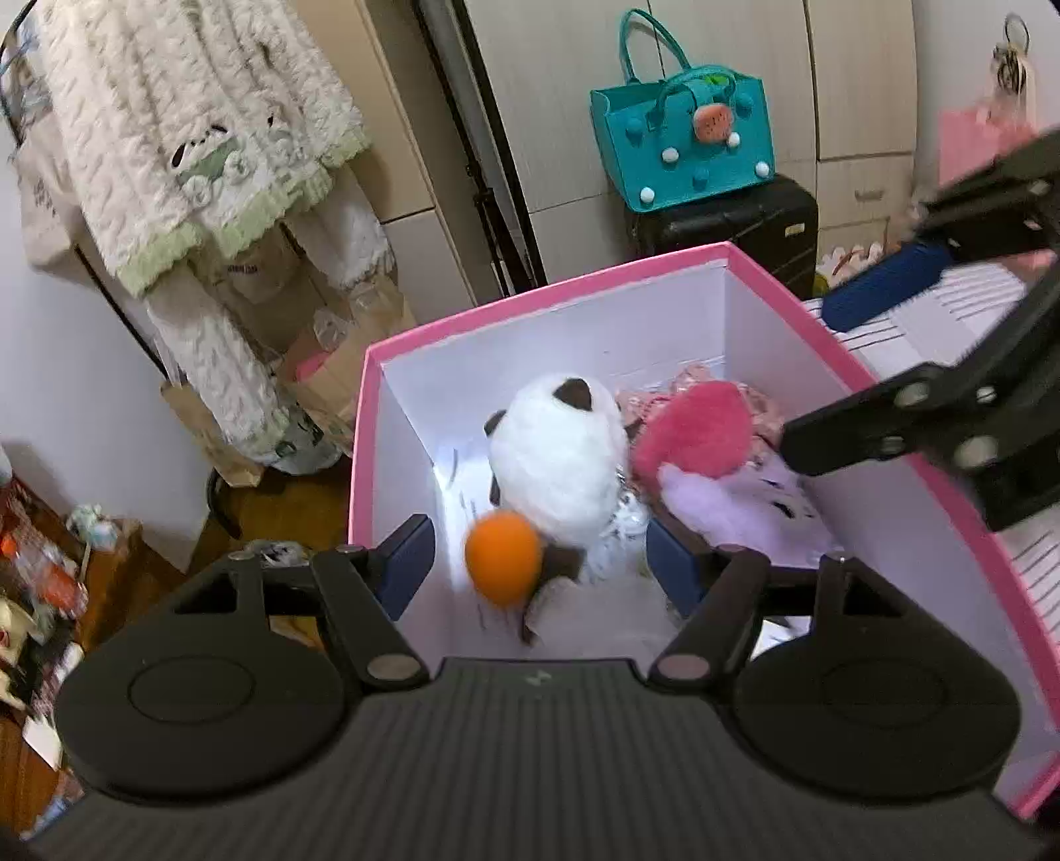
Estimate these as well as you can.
Q1. Would pulling the purple plush at x=760, y=509 to the left bring it closer to the centre of the photo?
A1. Yes.

Q2. If this camera image were flipped horizontally twice, which side of the orange ball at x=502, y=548 would the purple plush at x=760, y=509 be on: left or right?
A2. Right.

